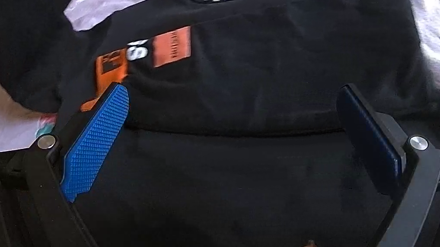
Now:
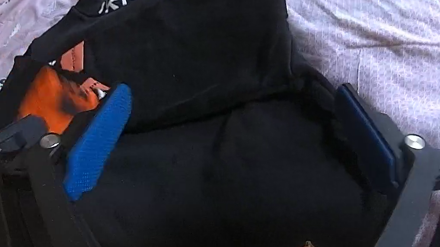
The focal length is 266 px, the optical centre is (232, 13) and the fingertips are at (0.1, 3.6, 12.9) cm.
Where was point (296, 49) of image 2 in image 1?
[431, 75]
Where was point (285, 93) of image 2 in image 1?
[420, 113]
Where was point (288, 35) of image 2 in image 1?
[424, 61]
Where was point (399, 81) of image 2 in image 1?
out of view
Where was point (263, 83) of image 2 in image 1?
[406, 102]
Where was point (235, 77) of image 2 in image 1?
[378, 93]
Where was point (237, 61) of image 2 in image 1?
[378, 77]
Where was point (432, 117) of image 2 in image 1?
out of view
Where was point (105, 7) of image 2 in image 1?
out of view
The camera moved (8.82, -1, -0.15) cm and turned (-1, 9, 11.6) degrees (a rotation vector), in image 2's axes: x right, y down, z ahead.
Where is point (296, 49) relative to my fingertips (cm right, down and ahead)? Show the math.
Same point in image 1: (431, 75)
Lens distortion: too large to triangulate
Depth ≈ 18.6 cm
Right of the camera = (x - centre x) × depth / focal length = (296 - 232) × 18.6 / 266 = 4.5 cm
Down from the camera = (y - centre y) × depth / focal length = (49 - 13) × 18.6 / 266 = 2.5 cm
Offset = (right, down, depth) - fingertips = (4.5, 2.5, 18.6) - (0.1, 3.6, 12.9) = (4.4, -1.1, 5.7) cm
Between the fingers? no
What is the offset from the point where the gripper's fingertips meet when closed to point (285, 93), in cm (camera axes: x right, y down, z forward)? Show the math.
Same point in image 1: (420, 113)
Lens distortion: too large to triangulate
Depth ≈ 16.7 cm
Right of the camera ≈ 3.4 cm
Down from the camera ≈ 5.2 cm
Offset = (right, down, depth) - fingertips = (3.4, 5.2, 16.7) - (0.1, 3.6, 12.9) = (3.3, 1.6, 3.8) cm
Between the fingers? no
